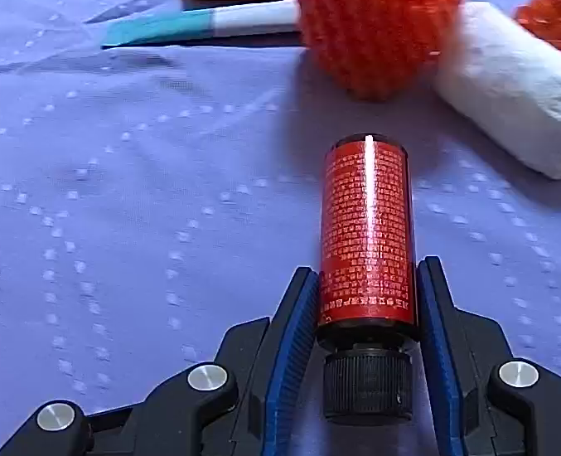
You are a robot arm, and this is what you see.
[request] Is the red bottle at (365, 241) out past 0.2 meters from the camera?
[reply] No.
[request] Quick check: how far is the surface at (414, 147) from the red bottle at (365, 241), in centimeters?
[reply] 6.7 centimeters.
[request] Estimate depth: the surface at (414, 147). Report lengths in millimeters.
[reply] 167 millimeters.
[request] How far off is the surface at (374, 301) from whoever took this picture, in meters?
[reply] 0.104 meters.
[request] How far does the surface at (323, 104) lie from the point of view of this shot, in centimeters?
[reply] 17.8 centimeters.
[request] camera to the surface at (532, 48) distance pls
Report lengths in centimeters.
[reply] 14.8 centimeters.
